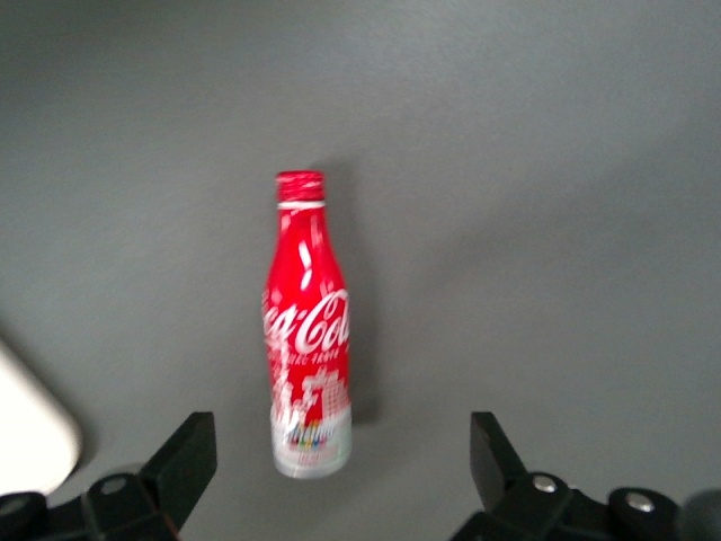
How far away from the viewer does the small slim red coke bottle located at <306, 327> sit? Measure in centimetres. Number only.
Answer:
23.1
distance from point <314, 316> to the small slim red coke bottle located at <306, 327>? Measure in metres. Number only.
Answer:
0.007
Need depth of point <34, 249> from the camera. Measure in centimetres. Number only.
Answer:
28.8
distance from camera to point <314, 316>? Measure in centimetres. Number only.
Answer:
23.1
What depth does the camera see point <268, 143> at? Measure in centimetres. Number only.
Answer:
27.6
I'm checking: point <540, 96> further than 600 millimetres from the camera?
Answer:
No.
